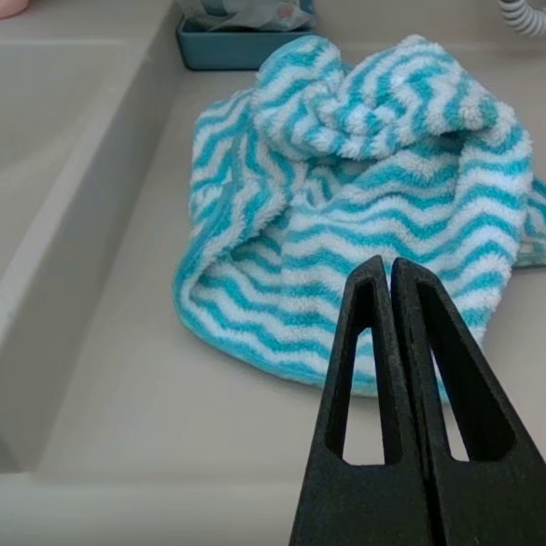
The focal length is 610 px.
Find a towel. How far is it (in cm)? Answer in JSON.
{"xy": [362, 161], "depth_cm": 34.3}
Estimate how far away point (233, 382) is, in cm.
29.9
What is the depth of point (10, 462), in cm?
24.9
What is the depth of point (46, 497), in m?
0.247
